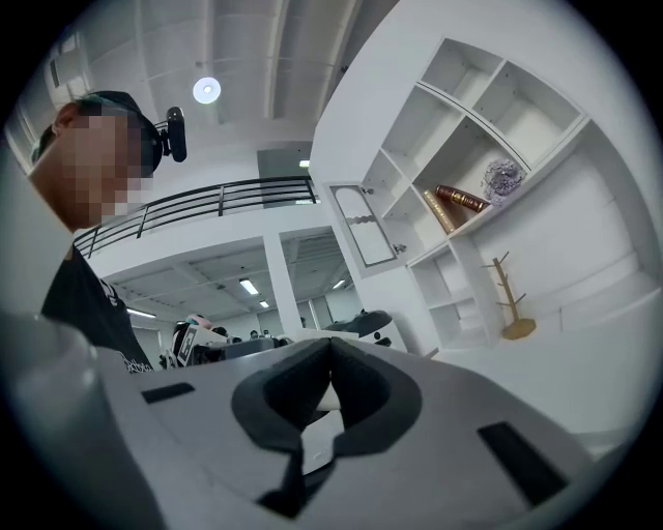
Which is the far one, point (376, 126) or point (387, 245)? Point (376, 126) sits farther back.
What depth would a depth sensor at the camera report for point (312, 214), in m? The depth is 2.17 m.
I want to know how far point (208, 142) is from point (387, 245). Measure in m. Approximately 4.43 m.
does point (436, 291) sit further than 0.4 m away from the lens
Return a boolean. True
